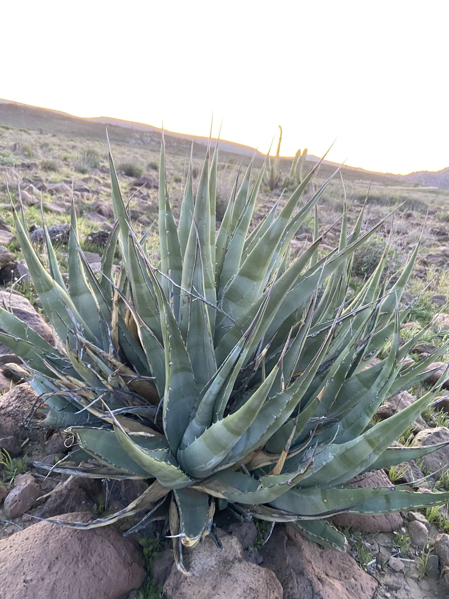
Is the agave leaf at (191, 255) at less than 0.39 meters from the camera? Nope.
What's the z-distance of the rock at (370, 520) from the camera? 0.958 meters.
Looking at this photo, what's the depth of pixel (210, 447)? 0.690 meters.
